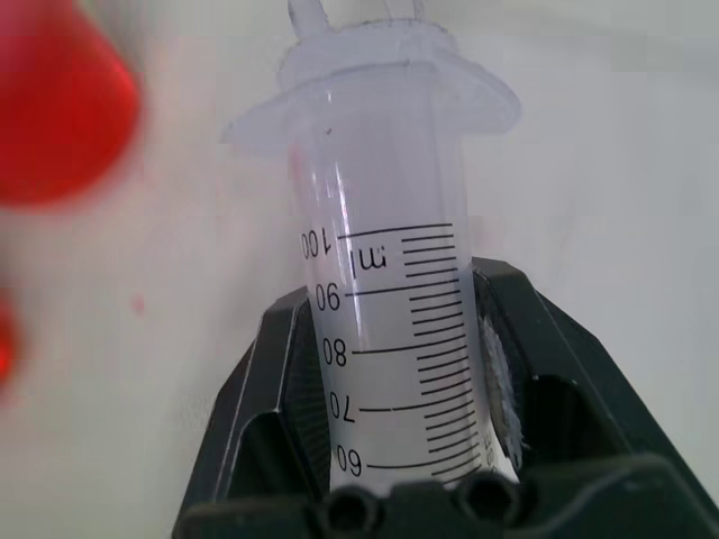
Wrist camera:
Q: Based on this photo, what's the distance between the surface at (x=434, y=375) and the surface at (x=356, y=458) in metres? Round it.
A: 0.02 m
Q: i need the depth for the surface at (x=589, y=344)
Use metres. Round it.
A: 0.06 m
Q: Tell me how far into the scene the surface at (x=434, y=375) sits, measured from the camera. Use metres. Round it.
A: 0.08 m
Q: Camera distance of the surface at (x=291, y=122) in metres? Round it.
A: 0.08 m
